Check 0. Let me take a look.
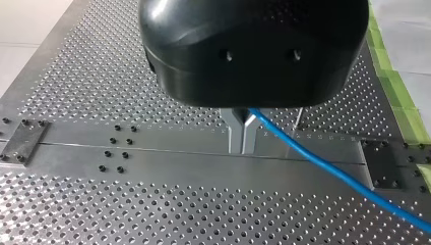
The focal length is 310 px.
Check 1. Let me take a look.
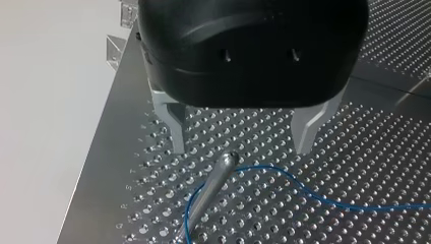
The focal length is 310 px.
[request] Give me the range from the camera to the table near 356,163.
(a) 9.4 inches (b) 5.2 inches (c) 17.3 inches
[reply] c
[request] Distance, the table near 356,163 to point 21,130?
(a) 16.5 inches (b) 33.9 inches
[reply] a
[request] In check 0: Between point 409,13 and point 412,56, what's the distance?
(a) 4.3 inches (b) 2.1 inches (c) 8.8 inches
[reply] c
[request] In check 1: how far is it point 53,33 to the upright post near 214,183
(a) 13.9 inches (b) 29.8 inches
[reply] a
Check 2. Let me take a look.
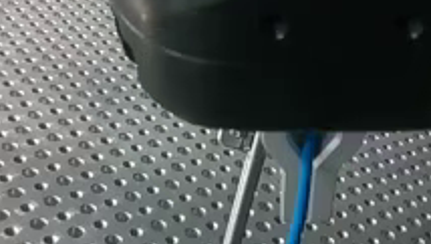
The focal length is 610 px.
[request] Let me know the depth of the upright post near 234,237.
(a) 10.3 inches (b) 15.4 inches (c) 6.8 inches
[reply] a
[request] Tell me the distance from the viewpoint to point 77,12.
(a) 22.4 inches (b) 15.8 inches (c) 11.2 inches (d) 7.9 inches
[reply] a
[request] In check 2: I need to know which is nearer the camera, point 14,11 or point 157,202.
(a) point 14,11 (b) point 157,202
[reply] b
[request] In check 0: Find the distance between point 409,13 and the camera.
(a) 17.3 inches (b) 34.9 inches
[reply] b
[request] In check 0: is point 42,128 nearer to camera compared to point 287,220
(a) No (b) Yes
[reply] a
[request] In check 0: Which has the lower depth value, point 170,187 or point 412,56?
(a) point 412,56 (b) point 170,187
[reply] b
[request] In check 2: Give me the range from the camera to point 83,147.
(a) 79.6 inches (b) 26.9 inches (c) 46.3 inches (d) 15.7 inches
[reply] d
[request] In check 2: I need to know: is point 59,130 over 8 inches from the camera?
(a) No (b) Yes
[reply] b
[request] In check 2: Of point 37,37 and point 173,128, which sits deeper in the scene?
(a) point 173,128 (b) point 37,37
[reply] b
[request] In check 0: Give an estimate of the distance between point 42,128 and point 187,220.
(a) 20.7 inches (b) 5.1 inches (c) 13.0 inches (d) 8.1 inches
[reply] c
